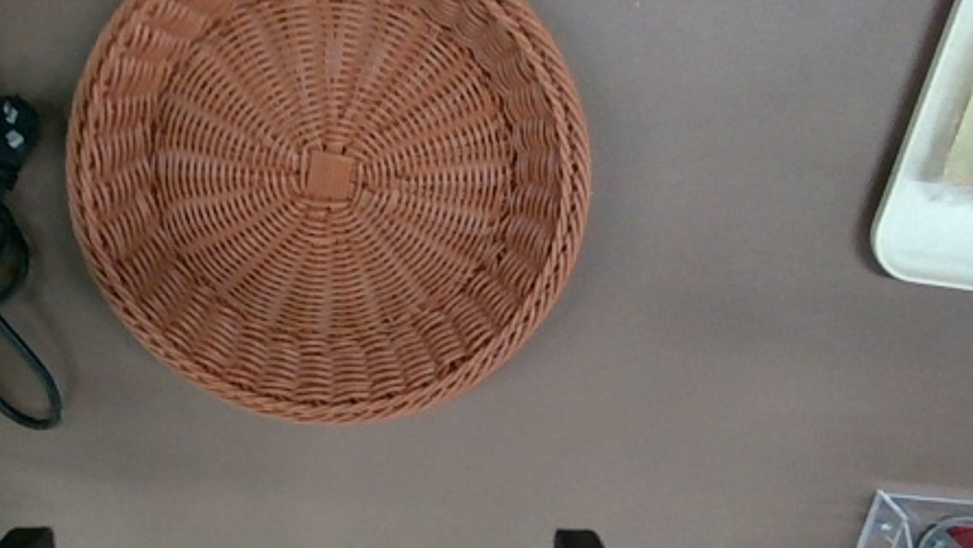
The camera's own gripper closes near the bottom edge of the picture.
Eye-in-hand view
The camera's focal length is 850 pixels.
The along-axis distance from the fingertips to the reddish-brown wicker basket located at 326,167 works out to 0.36 m.
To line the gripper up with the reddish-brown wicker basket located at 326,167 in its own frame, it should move 0.01 m left and 0.06 m up.
